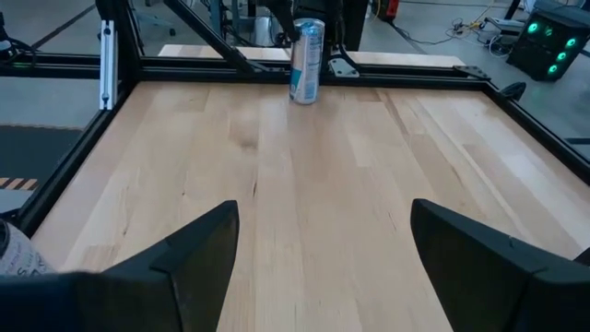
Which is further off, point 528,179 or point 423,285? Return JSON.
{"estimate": "point 528,179"}

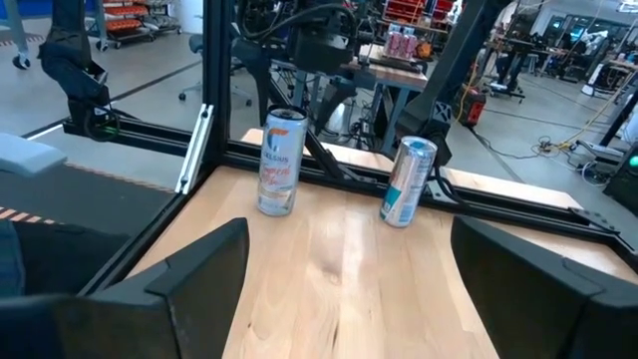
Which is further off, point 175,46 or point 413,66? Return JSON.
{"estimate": "point 175,46"}

